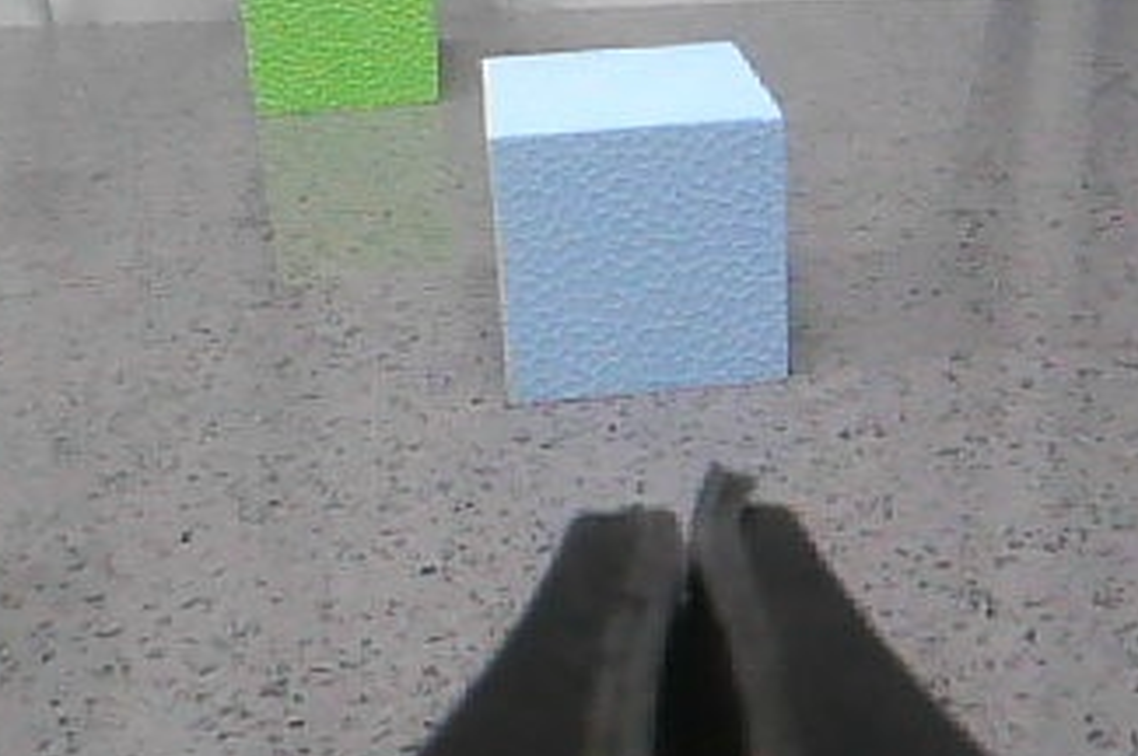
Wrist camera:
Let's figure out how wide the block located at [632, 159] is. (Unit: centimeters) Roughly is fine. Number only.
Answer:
6
